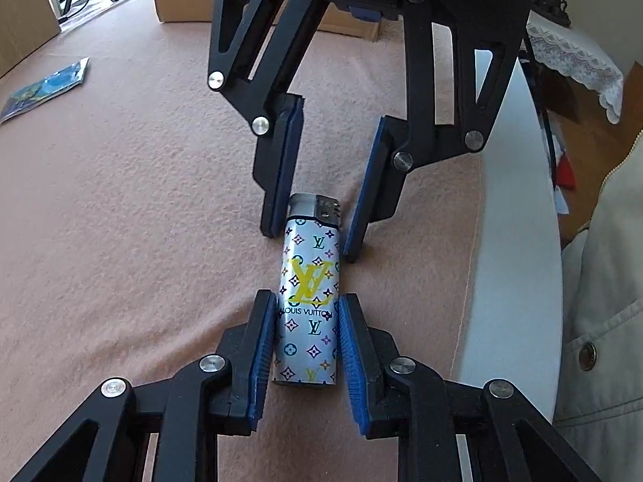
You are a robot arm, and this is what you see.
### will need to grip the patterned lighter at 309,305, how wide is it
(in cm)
2.2

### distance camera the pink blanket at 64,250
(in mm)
147

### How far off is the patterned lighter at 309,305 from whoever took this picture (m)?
0.117

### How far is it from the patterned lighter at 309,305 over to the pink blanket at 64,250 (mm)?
137

